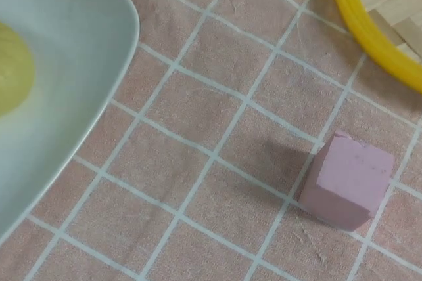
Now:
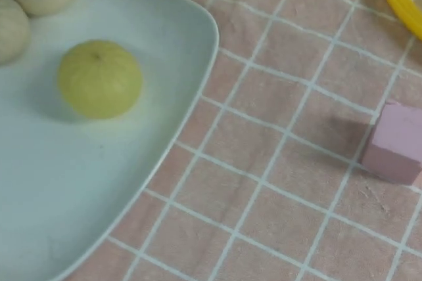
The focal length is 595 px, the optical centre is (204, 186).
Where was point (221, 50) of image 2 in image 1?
[141, 46]
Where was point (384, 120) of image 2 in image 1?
[332, 156]
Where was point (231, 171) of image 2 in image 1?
[141, 199]
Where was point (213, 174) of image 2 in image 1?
[119, 201]
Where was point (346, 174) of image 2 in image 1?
[280, 212]
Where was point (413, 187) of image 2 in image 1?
[355, 234]
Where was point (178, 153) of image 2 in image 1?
[76, 171]
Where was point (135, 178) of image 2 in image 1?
[15, 200]
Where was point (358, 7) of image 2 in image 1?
[305, 13]
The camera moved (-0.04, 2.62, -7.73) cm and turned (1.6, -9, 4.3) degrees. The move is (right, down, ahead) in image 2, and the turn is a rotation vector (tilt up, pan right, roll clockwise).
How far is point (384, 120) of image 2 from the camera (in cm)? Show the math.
Match in image 1: (332, 156)
Lens distortion: small
Without the rotation = (332, 156) rotated by (-1.6, 9, -4.3) degrees = (432, 158)
Parallax in x = 432 - 384 = 48 px
Pixels from centre = 432 - 204 = 228 px
Depth = (focal length × move right - pixels from centre × move ahead) / parallax = (595 × (-0.04) - 228 × (-7.73)) / 48 = (-23.8 - (-1762.44)) / 48 = 1738.64 / 48 = 36.2 cm
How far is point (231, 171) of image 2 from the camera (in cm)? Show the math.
Match in image 1: (141, 199)
Lens distortion: small
Without the rotation = (141, 199) rotated by (-1.6, 9, -4.3) degrees = (236, 217)
Parallax in y = 217 - 171 = 46 px
Pixels from centre = 217 - 186 = 31 px
Depth = (focal length × move down - pixels from centre × move ahead) / parallax = (595 × 2.62 - 31 × (-7.73)) / 46 = (1558.9 - (-239.63)) / 46 = 1798.53 / 46 = 39.1 cm
